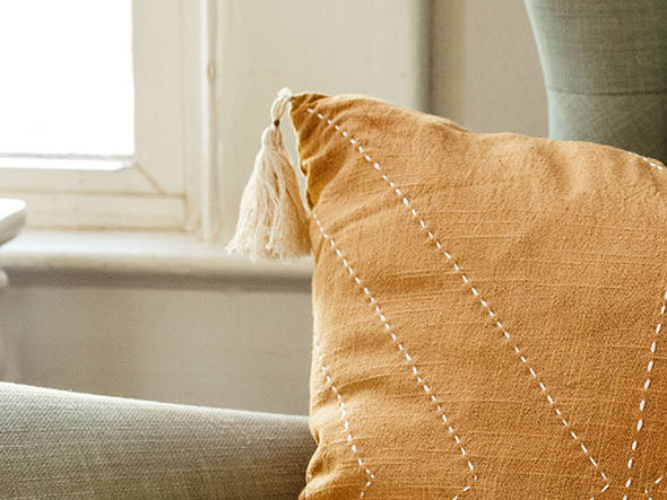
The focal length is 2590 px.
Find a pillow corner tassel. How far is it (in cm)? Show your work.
Pixel: (271, 201)
Endpoints: (268, 260), (285, 87)
Apparent size = sqrt((285 - 268)^2 + (260 - 87)^2) = 174 px
True size ≈ 8.9 cm
Depth = focal length * true size / apparent size = 2590 * 8.9 / 174 = 132.5 cm
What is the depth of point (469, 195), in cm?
122.9
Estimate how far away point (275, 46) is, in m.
1.673
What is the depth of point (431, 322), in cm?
120.5
